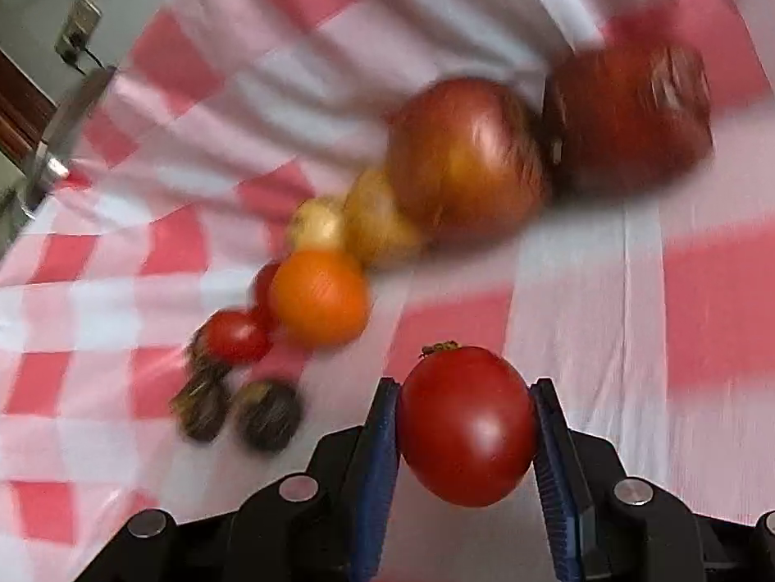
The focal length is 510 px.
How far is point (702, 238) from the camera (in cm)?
15.2
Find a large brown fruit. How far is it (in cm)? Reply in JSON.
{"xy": [627, 112], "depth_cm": 14.8}
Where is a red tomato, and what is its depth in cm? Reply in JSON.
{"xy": [463, 401], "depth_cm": 10.3}
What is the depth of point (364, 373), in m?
0.211
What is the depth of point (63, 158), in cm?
72.3
